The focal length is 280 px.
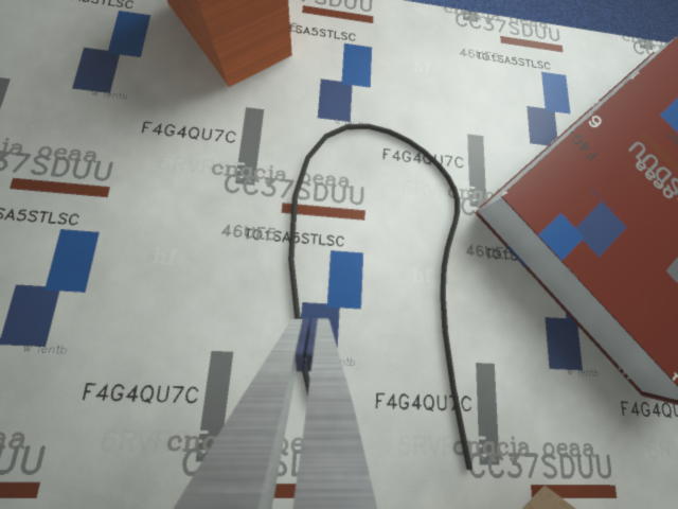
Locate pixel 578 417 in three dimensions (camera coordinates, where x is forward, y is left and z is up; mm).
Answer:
(180, -154, -105)

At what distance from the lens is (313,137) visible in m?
0.199

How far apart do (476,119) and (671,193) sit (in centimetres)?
13.4

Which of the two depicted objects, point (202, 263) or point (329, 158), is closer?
point (202, 263)

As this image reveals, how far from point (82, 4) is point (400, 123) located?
0.244 metres

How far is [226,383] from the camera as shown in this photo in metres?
0.163

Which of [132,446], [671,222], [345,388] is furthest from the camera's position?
[671,222]

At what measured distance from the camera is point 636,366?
17.8 cm

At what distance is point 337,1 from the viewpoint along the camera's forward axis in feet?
0.737

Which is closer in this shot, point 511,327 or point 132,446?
point 132,446

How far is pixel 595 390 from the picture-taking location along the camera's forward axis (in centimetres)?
18.5

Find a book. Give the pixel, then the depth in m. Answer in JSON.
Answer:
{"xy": [608, 223], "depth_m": 0.176}

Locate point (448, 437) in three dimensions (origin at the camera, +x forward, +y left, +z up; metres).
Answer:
(0.170, -0.066, -0.111)

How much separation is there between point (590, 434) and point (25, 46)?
0.453m

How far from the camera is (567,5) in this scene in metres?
1.083

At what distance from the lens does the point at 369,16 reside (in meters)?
0.225

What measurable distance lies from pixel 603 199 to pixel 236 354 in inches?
9.77

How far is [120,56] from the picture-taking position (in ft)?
0.644
